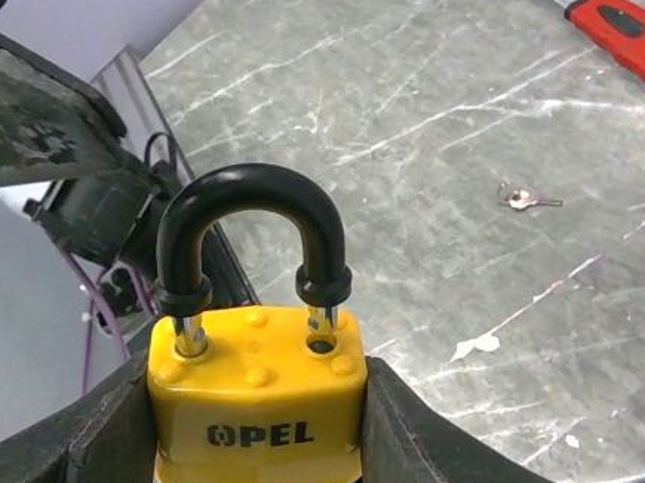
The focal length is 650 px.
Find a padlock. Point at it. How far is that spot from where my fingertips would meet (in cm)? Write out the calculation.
Where the fingertips would meet: at (260, 368), depth ~ 14.9 cm
Padlock: at (254, 368), depth ~ 12.7 cm
Ahead = object depth - fingertip depth = 12.7 - 14.9 = -2.2 cm
Right of the fingertips ~ 0.0 cm
Down from the fingertips ~ -0.3 cm
Distance = sqrt(ahead**2 + right**2 + down**2) = sqrt((-2.2)**2 + 0.0**2 + (-0.3)**2) = 2.2 cm
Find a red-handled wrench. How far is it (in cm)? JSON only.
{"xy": [642, 42], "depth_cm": 42.2}
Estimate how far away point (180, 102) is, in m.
0.67
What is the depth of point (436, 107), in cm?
50.7
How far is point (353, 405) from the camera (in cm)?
12.8
